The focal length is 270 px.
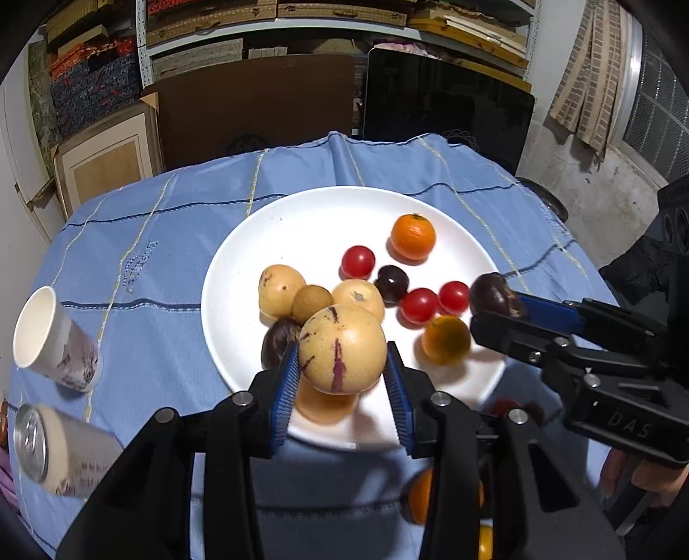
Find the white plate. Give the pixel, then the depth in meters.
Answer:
(241, 267), 0.225 meters

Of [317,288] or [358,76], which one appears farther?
[358,76]

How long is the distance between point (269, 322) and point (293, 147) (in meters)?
0.34

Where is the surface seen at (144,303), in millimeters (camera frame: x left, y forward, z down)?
(193, 209, 19)

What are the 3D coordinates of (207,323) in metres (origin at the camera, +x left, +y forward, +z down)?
(0.093, 0.169, 0.028)

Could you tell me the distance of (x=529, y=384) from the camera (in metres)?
0.18

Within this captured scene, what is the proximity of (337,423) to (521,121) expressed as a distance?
1631mm

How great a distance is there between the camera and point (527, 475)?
4.0 centimetres

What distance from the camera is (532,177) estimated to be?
3.968ft

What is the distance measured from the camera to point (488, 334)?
11.0 cm

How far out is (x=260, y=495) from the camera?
0.419 feet

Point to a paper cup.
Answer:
(52,340)

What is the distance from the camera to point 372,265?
0.740 ft

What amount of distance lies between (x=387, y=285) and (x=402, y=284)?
0.01 meters

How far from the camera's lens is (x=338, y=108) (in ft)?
3.11

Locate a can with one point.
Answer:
(48, 448)

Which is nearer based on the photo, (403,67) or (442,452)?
(442,452)

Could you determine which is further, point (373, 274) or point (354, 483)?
point (373, 274)

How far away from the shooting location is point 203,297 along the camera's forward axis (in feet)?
0.59

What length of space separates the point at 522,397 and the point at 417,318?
12.7 centimetres
